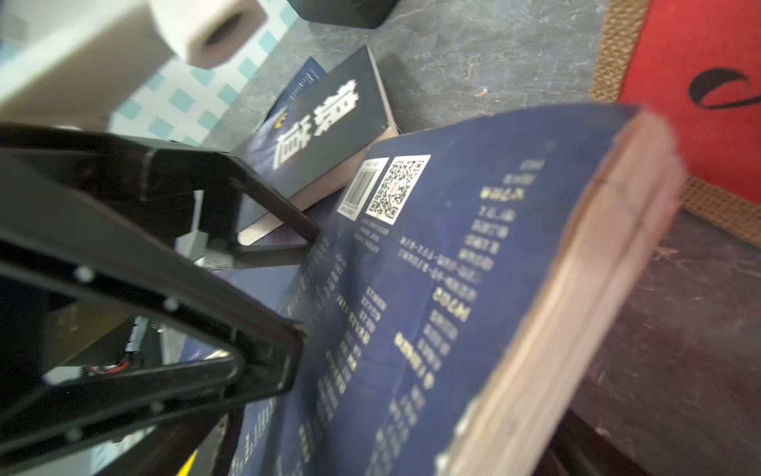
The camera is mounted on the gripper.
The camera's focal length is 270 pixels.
- Give me the depth of the blue book near (495, 227). Measure in mm. Say it as you would aloud.
- Sixty-three millimetres
- End effector frame, image vertical: up or down toward the blue book near (495, 227)?
- Up
- For alignment with the blue book near (495, 227), what lateral step should the arm take? Measure in mm. Say it as you would aloud.
- Right by twenty-eight millimetres
